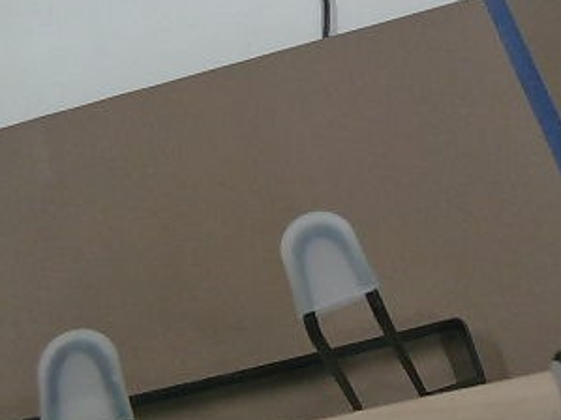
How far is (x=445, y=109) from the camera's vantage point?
406 mm

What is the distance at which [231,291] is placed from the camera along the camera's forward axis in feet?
1.272

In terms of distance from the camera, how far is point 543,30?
414 millimetres

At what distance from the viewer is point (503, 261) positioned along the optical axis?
1.226ft

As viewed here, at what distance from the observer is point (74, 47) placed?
0.572 metres

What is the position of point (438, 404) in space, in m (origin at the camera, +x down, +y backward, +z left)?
(0.040, -0.180, -0.032)

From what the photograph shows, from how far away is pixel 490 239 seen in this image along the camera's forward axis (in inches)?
14.89

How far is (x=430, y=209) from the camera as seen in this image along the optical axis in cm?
38.8

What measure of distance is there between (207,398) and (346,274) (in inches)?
6.85

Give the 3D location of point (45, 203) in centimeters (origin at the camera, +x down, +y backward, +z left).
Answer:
(-0.4, -41.8, 10.9)

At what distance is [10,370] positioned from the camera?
0.389 metres

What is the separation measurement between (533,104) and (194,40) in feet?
0.812

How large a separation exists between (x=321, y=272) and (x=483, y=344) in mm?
169

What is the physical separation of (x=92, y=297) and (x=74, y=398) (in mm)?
189

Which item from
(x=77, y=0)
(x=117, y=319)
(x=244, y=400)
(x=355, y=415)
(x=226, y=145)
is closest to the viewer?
(x=355, y=415)

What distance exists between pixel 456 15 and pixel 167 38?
21.5 cm

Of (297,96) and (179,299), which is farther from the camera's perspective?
(297,96)

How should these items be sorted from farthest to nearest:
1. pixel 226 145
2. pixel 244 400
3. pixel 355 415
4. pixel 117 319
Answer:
1. pixel 226 145
2. pixel 117 319
3. pixel 244 400
4. pixel 355 415

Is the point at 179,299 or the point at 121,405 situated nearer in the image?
the point at 121,405

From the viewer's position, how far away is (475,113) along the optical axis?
40.3 centimetres

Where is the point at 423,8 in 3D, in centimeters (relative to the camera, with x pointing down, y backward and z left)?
(-13.2, -55.9, -9.3)

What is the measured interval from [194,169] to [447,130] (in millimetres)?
120

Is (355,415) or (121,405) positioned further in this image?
(121,405)
